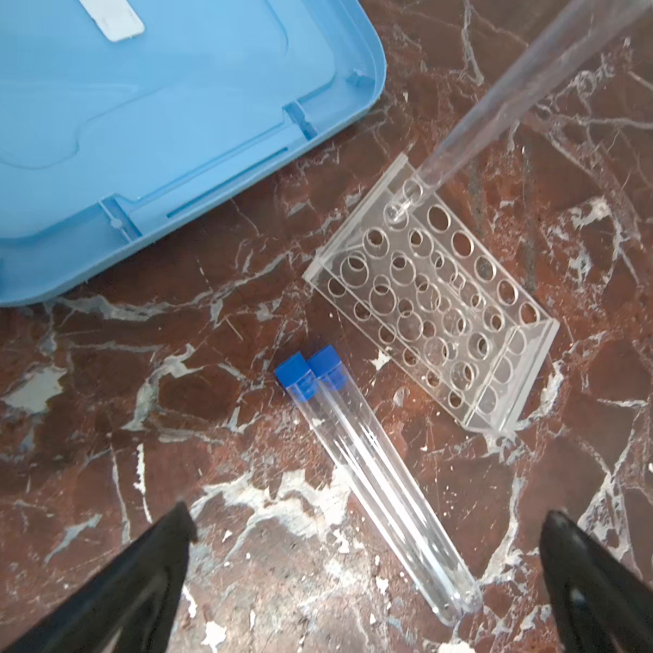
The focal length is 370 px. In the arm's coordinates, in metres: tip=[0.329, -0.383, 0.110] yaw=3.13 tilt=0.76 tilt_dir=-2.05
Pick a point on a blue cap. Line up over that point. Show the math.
Blue cap: at (327, 365)
Where the gripper would land: (282, 472)
Error right in the picture ≈ 0.018 m
Error up in the picture ≈ 0.048 m
Picture right, in the arm's axes = (cos(yaw), sin(yaw)) = (cos(3.13), sin(3.13)) = (-1.000, 0.012)
Picture up, in the arm's axes = (-sin(yaw), cos(yaw)) = (-0.012, -1.000)
Move = error right · picture right + error up · picture up = 0.018 · (-1.000, 0.012) + 0.048 · (-0.012, -1.000) = (-0.019, -0.048) m
Target = tip + move = (0.329, -0.383) + (-0.019, -0.048) = (0.310, -0.431) m
Distance to move = √((-0.019)² + (-0.048)²) = 0.052 m
Lined up to begin with (within 0.02 m)? 0.052 ≥ 0.02, so no
